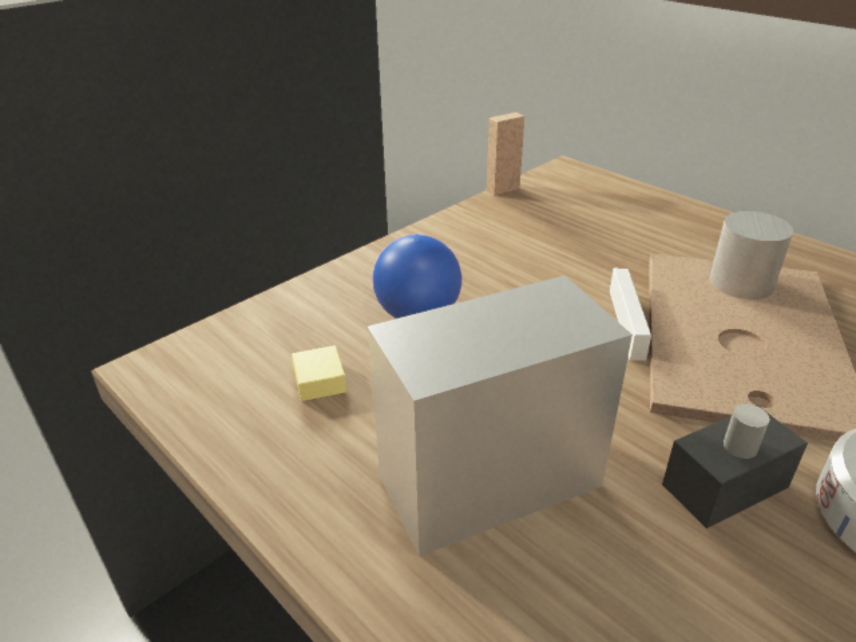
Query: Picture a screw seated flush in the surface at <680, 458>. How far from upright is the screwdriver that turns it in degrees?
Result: 89°
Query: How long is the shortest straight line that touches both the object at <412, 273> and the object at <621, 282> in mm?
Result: 119 millimeters
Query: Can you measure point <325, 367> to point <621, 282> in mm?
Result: 233 millimeters
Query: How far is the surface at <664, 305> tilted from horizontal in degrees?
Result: 0°
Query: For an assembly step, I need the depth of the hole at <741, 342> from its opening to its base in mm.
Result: 4 millimeters
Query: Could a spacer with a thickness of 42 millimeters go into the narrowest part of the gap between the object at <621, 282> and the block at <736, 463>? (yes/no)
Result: Yes
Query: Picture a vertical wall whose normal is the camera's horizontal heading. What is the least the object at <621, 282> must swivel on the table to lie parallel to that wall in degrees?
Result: 87°
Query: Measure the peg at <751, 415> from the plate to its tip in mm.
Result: 23 millimeters
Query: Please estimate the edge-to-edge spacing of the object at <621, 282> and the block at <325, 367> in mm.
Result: 198 millimeters
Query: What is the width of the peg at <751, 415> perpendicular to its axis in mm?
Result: 17 millimeters
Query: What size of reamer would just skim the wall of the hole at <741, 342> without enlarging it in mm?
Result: 32 millimeters
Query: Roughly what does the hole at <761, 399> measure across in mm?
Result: 16 millimeters
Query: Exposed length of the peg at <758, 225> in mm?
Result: 51 millimeters
